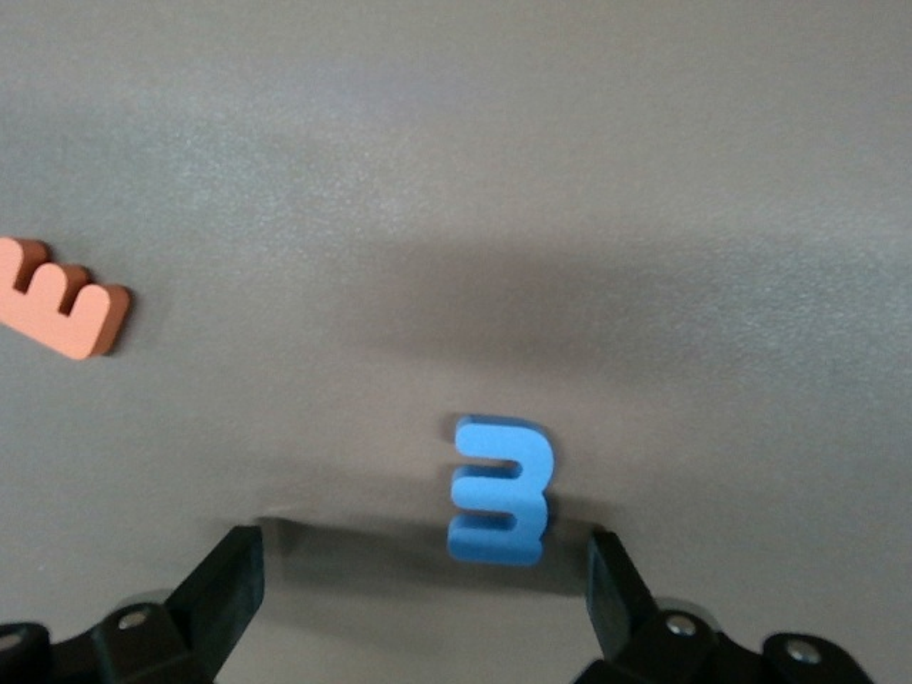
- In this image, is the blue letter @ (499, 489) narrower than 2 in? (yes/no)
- Yes.
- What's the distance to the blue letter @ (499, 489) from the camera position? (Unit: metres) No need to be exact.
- 0.14 m.
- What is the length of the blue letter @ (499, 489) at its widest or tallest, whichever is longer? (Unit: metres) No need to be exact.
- 0.04 m.
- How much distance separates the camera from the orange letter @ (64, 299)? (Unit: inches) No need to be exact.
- 5 in.
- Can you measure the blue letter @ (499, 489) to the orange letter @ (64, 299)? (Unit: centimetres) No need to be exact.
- 12 cm.
